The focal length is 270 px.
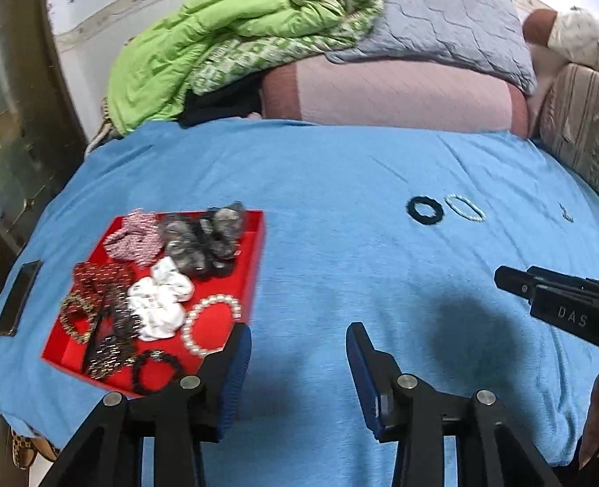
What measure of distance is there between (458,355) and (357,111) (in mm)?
598

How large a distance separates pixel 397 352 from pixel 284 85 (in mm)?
640

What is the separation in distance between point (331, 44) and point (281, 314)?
0.641m

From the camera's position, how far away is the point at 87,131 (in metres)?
0.843

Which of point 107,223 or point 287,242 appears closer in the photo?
point 287,242

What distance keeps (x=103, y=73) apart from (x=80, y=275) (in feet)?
3.503

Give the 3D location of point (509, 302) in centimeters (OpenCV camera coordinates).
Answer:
(24.6, 6.4, 24.1)

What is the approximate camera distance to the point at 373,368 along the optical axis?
0.270 feet

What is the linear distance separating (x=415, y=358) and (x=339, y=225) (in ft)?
0.634

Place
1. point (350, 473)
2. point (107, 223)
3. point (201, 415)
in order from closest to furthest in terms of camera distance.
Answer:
point (201, 415) → point (350, 473) → point (107, 223)

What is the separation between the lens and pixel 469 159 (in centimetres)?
47.1

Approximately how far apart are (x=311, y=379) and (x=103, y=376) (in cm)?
20.3

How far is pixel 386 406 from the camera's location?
6.7cm

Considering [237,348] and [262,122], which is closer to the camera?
[237,348]

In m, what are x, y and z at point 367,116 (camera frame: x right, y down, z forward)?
(0.171, -0.324, 0.622)

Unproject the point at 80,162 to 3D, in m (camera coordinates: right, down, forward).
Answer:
(-0.943, -0.370, 0.851)

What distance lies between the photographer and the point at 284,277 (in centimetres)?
29.5

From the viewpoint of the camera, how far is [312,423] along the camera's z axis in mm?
182

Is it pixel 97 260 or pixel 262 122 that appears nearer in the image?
pixel 97 260

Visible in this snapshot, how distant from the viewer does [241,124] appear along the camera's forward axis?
0.619m

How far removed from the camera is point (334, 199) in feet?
1.278

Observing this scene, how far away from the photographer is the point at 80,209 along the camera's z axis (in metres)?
0.422

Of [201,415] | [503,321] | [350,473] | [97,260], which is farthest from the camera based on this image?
[97,260]
